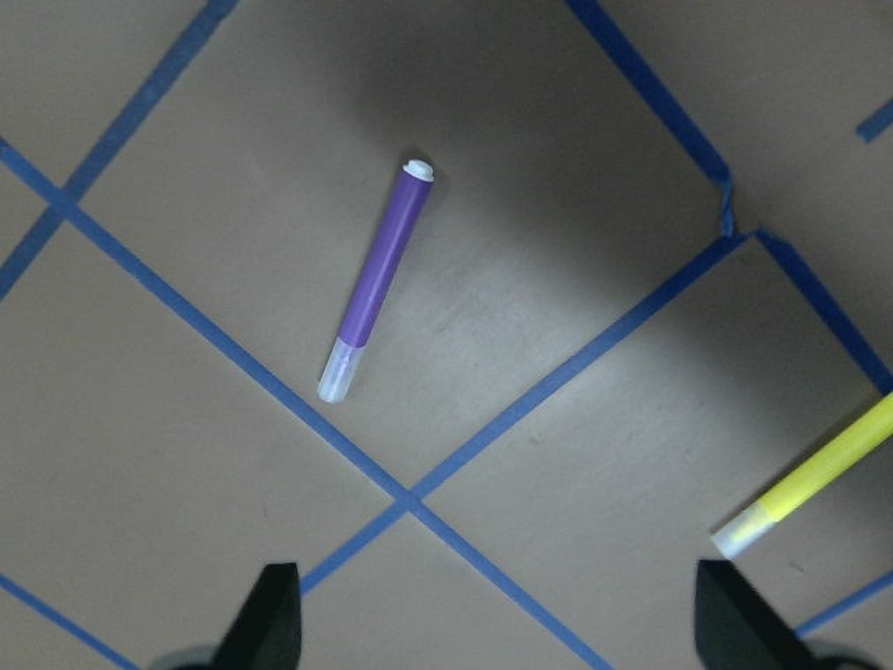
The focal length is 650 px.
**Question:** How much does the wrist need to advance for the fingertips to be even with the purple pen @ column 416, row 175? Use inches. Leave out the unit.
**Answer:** 5.9

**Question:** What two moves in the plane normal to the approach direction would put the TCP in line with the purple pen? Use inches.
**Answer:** 1.1 to the left, 4.6 up

